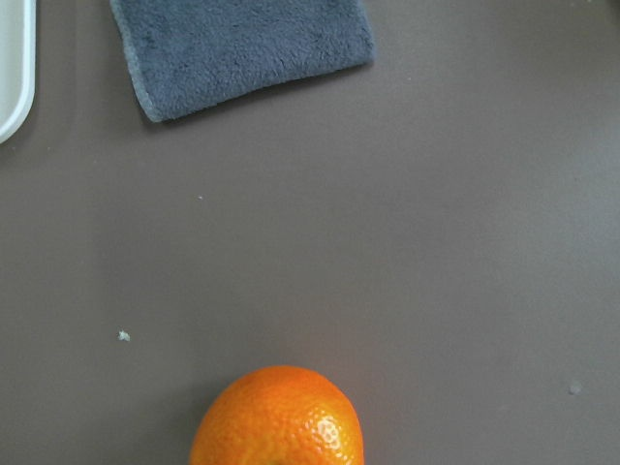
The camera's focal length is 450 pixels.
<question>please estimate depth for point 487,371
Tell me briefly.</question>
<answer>That's 217 millimeters.</answer>
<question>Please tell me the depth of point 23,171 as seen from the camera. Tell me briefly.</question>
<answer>240 millimeters or so.</answer>
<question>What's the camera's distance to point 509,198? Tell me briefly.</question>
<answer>Depth: 226 millimeters.</answer>
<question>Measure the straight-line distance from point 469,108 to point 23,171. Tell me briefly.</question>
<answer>It's about 238 millimeters.</answer>
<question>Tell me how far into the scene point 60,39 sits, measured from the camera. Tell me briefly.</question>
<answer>247 millimeters.</answer>
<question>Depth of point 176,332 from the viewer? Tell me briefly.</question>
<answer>Approximately 226 millimeters.</answer>
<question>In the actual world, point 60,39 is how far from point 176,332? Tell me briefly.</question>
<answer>~174 millimeters</answer>
